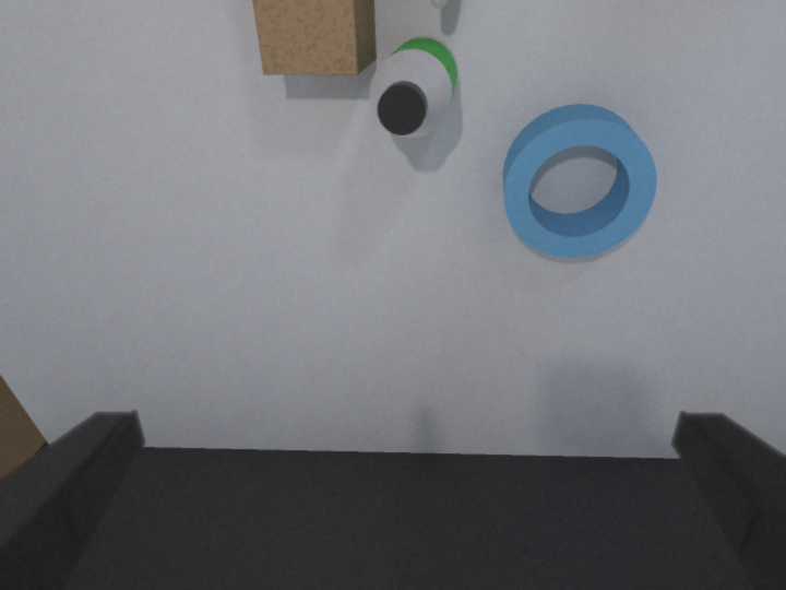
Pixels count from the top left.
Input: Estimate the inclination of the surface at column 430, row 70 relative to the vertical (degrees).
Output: 30 degrees
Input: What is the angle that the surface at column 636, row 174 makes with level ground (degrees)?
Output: 0 degrees
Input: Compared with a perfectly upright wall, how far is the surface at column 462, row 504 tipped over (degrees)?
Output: 0 degrees
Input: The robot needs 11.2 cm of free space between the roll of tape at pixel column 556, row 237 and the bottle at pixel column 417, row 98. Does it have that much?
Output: no
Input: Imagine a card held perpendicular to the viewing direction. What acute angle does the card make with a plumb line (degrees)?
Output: 56 degrees
